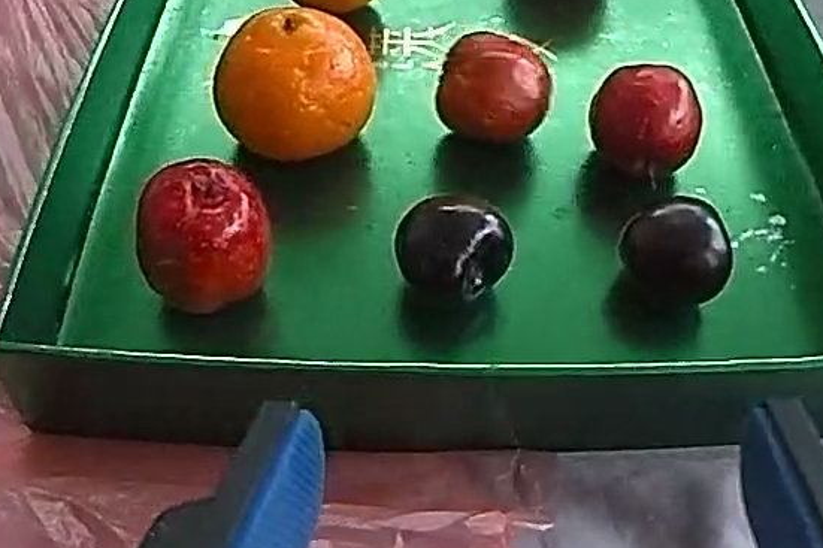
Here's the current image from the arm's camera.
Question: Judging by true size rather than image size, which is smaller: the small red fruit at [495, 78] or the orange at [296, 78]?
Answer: The small red fruit

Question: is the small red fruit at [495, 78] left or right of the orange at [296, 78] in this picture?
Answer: Right

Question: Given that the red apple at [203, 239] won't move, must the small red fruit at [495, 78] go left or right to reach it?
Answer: Left

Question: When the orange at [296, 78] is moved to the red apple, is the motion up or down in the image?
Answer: Down

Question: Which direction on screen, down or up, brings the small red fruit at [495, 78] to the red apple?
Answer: Down

